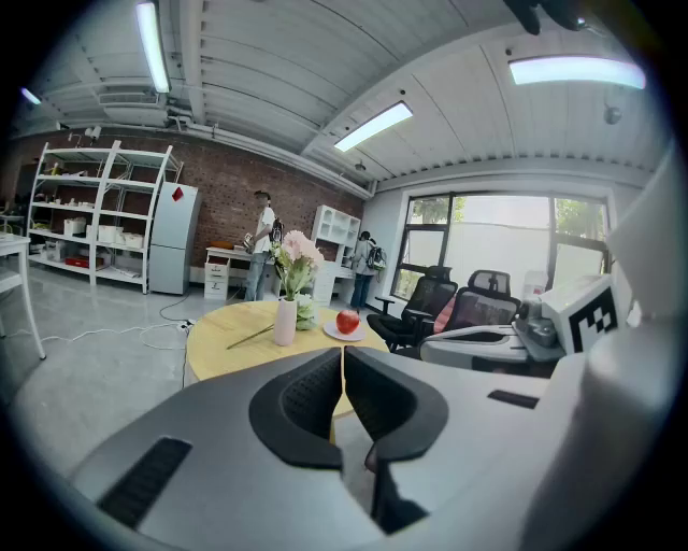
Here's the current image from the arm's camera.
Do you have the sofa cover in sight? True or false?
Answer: false
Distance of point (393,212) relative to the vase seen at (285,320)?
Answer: 330 centimeters
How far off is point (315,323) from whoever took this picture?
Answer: 52 centimeters
